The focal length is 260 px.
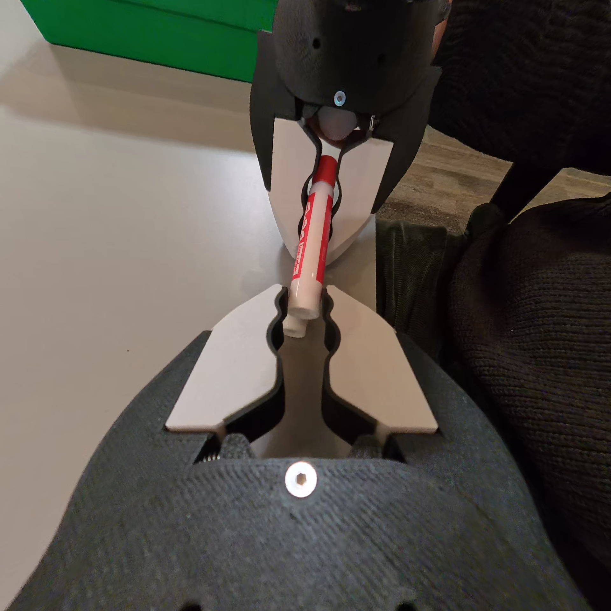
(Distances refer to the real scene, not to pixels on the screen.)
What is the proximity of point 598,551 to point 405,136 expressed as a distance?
0.247 metres

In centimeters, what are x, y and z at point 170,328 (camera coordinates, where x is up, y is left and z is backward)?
(-1.6, 9.3, -17.6)

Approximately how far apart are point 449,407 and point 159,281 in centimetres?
19.7

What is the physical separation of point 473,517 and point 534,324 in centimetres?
20.0

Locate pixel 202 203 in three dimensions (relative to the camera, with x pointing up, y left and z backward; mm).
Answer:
(91, 92, -229)

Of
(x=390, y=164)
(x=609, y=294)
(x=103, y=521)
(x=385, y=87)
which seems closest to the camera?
(x=103, y=521)

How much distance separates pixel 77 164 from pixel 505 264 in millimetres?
394

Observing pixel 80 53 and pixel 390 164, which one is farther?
pixel 80 53

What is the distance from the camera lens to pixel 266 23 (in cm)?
27.0

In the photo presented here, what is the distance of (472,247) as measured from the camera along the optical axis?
287 millimetres

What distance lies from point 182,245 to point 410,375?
197 millimetres

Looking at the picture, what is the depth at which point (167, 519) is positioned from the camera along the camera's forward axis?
45 millimetres

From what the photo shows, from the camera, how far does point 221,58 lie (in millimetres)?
301

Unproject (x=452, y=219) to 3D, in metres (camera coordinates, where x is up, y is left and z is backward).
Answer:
(0.456, -0.774, -1.352)

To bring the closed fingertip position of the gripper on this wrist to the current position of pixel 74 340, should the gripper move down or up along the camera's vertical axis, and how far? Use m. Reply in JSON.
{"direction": "down", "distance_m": 0.031}

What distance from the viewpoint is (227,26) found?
27.4 centimetres

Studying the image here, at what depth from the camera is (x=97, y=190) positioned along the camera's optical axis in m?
0.217

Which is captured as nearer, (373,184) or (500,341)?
(373,184)

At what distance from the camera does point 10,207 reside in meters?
0.198

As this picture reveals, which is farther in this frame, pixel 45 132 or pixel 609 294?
pixel 45 132

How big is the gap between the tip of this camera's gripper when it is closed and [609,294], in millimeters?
210

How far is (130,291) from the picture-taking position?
18.4cm

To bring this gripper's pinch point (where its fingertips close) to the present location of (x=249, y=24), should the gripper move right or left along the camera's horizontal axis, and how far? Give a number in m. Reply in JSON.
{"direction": "left", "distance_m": 0.058}

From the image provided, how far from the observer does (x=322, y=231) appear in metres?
0.152

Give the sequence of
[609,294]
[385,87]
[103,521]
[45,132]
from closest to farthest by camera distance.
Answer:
[103,521] < [385,87] < [609,294] < [45,132]

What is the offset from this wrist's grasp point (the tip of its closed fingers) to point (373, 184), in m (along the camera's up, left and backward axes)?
(0.064, -0.043, -0.010)

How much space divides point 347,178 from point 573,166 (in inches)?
11.20
